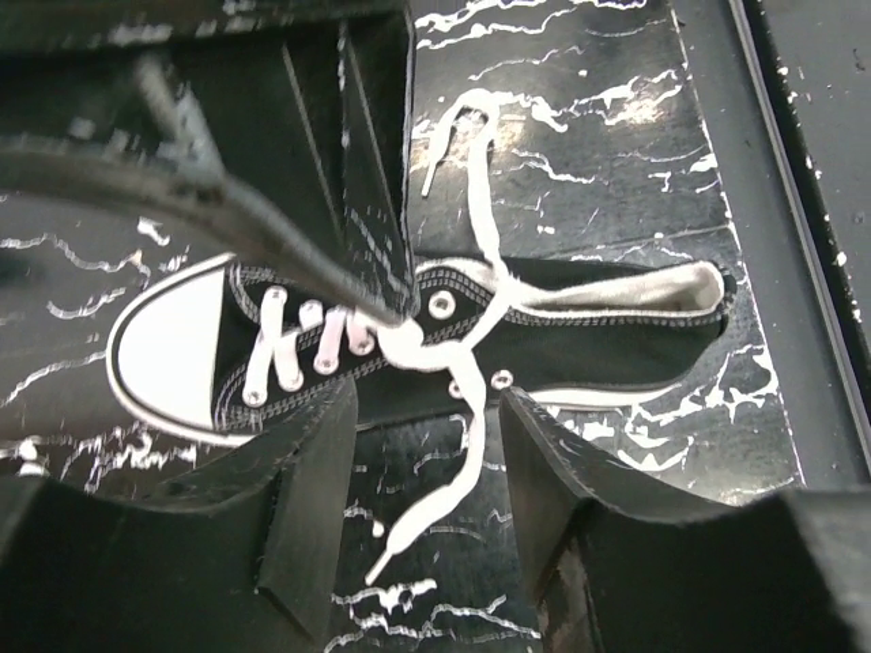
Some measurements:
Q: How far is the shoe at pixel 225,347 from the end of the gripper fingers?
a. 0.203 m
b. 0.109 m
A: b. 0.109 m
